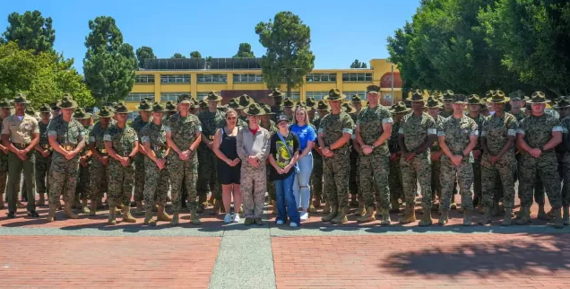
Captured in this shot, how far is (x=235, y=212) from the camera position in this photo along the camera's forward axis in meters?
9.08

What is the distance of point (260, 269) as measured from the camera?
621cm

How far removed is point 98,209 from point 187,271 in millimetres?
5220

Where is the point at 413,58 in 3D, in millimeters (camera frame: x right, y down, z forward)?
(8219, -5475, 35450)

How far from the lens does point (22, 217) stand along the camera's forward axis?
31.4ft

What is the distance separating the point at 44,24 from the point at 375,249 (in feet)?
228

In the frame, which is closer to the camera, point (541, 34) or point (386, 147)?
point (386, 147)

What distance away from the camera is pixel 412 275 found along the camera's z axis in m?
5.99

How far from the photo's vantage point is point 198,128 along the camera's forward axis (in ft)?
30.0

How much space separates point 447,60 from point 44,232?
2496cm

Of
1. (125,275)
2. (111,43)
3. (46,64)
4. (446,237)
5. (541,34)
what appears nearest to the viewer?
(125,275)

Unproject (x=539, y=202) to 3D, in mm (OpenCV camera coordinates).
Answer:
(4421, 1005, 9681)

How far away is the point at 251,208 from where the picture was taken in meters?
8.96

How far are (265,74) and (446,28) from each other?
152ft

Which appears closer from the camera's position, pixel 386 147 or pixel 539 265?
pixel 539 265

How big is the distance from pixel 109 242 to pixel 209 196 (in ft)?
15.1

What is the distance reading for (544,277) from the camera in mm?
5950

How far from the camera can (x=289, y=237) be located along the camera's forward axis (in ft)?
26.3

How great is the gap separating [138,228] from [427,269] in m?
4.62

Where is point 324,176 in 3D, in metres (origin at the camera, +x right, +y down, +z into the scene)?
(0.68, 0.55, 9.41)

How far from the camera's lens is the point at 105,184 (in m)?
10.4

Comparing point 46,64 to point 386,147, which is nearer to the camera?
point 386,147

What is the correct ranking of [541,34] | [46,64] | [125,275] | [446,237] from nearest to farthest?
[125,275] → [446,237] → [541,34] → [46,64]
